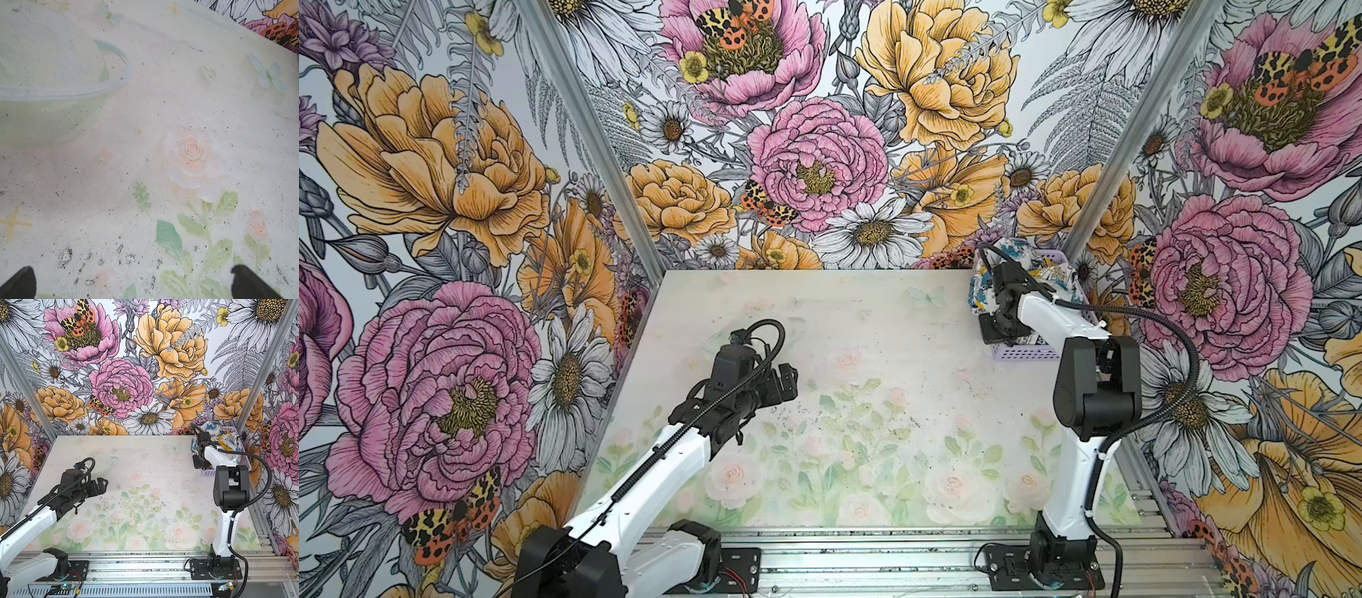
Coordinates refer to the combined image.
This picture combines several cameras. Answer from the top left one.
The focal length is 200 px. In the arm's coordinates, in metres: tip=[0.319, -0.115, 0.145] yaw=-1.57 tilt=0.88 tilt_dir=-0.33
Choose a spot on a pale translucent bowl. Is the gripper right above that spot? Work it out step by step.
Pale translucent bowl: pixel (10, 115)
Spot straight below the gripper: (85, 261)
Error right in the picture: about -0.092 m
Error up in the picture: about 0.139 m
Picture right, in the arm's axes = (cos(yaw), sin(yaw)) = (cos(-1.57), sin(-1.57)) = (0.001, -1.000)
Picture up, in the arm's axes = (-sin(yaw), cos(yaw)) = (1.000, 0.001)
Move = error right * picture right + error up * picture up = -0.092 * (0.001, -1.000) + 0.139 * (1.000, 0.001) = (0.139, 0.092) m
Goal = tip + move = (0.319, -0.115) + (0.139, 0.092) = (0.458, -0.023) m
Length of the move = sqrt(0.139^2 + 0.092^2) = 0.167 m
Lined up (within 0.02 m)? 0.167 >= 0.02, so no
